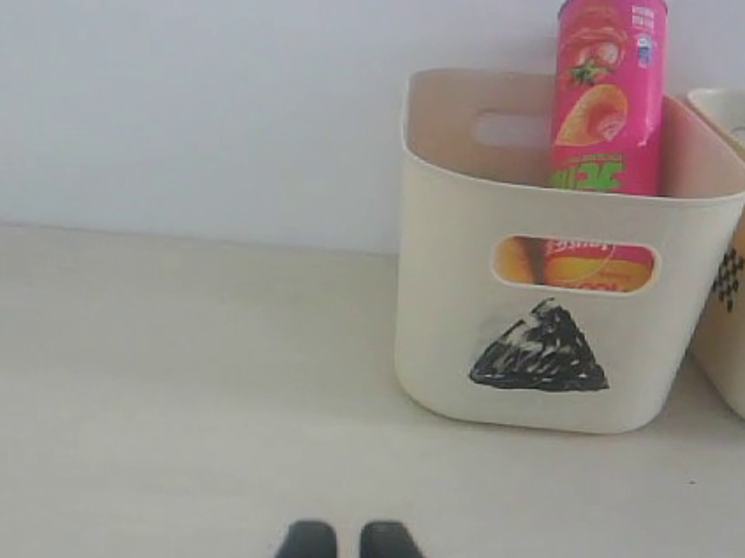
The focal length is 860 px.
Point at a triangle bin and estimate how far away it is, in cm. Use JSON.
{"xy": [441, 264], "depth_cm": 44.0}
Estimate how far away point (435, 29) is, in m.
0.595
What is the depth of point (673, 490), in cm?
45.3
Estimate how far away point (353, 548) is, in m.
0.107
